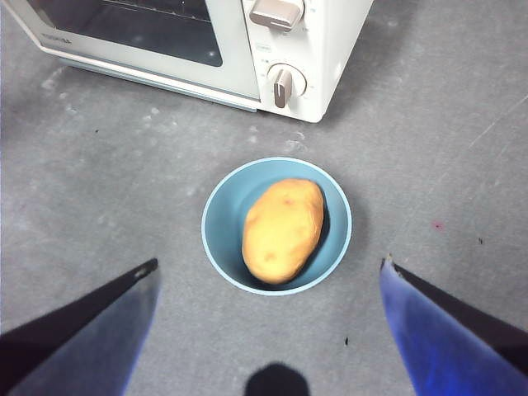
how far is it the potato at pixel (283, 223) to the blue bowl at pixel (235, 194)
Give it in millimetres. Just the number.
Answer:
64
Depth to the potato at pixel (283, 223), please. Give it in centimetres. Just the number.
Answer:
29.8
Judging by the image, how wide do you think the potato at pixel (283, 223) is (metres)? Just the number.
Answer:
0.061
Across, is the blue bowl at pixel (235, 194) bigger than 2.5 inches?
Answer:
Yes
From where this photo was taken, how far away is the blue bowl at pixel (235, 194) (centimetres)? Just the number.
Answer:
33.9
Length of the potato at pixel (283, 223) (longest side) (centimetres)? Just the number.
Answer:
8.9
